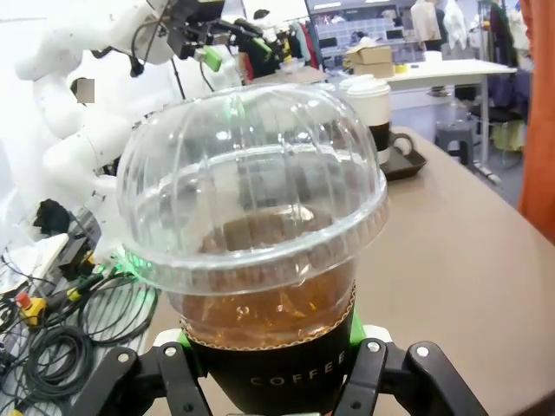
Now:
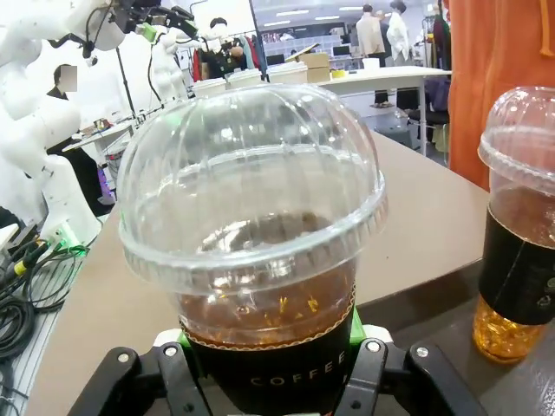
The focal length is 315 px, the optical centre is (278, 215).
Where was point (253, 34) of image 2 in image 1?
[307, 19]
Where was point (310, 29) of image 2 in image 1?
[362, 11]
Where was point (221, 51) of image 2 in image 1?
[276, 41]
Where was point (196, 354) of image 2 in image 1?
on the gripper
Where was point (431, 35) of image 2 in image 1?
[487, 23]
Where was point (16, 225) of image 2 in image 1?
[66, 236]
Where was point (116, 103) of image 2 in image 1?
[168, 95]
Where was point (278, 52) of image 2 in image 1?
[331, 35]
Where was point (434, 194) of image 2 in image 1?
[527, 273]
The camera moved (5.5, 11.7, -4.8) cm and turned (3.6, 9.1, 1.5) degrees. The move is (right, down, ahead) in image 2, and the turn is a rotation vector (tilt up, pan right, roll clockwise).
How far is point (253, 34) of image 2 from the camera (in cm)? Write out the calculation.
Match in image 1: (307, 19)
Lens distortion: too large to triangulate
Depth by eye: about 422.5 cm
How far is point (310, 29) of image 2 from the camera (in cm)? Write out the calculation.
Match in image 1: (362, 11)
Lens distortion: too large to triangulate
Depth by eye: about 477.5 cm
